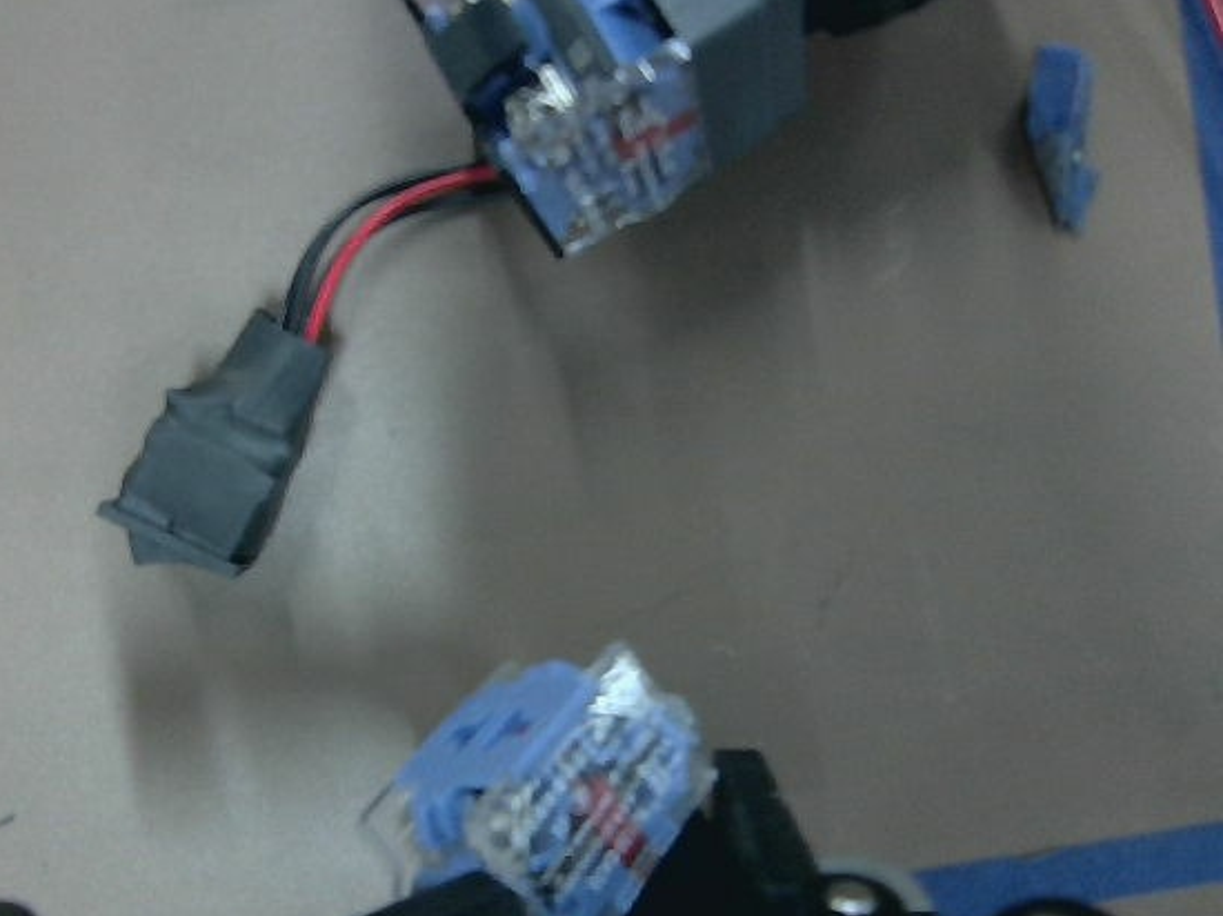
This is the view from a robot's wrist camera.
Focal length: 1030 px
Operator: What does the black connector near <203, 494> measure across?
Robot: 1.9 centimeters
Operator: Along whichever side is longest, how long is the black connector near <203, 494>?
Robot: 3.7 centimeters
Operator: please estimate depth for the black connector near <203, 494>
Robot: 14.3 centimeters
